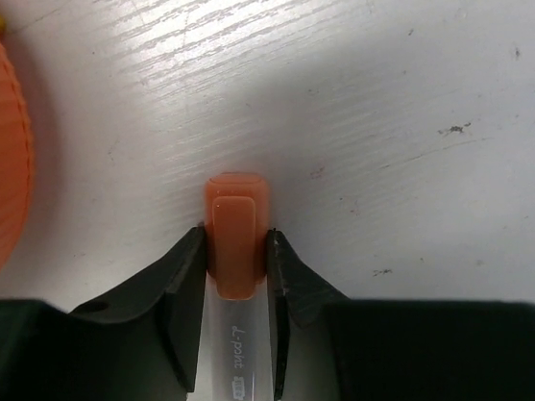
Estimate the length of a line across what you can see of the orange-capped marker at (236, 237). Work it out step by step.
Real size ~ 2.0 cm
Edges: (207, 237), (265, 237)
Size in pixels = 265 - 207 = 58 px
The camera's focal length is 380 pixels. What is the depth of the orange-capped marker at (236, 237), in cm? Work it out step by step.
Distance = focal length * real size / size in pixels = 380 * 2.0 / 58 = 13.1 cm
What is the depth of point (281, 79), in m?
0.131
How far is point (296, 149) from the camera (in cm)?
13.9
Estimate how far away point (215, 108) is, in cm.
13.5
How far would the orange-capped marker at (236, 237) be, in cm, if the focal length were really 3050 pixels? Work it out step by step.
Distance = focal length * real size / size in pixels = 3050 * 2.0 / 58 = 105.2 cm
